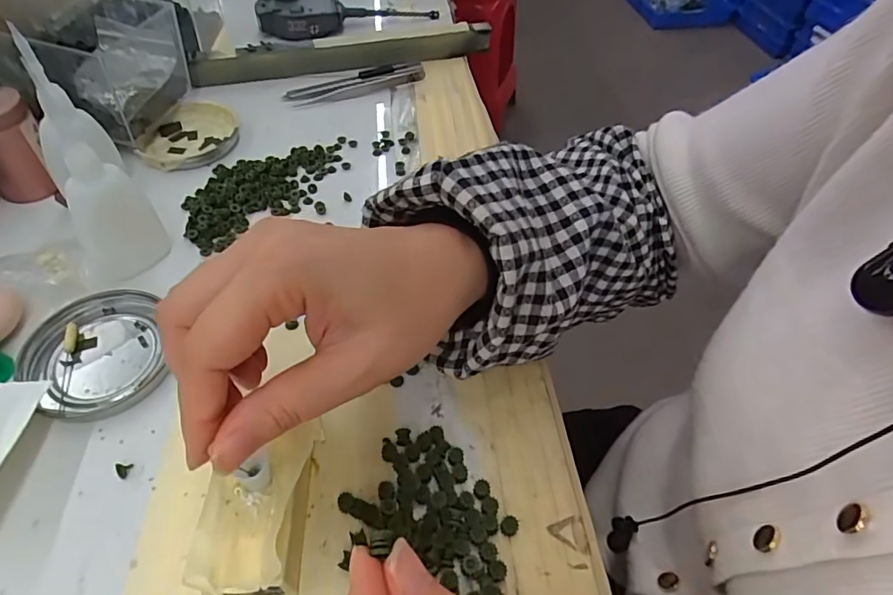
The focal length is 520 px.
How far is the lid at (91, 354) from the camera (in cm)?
27.9
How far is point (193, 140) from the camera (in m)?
0.409
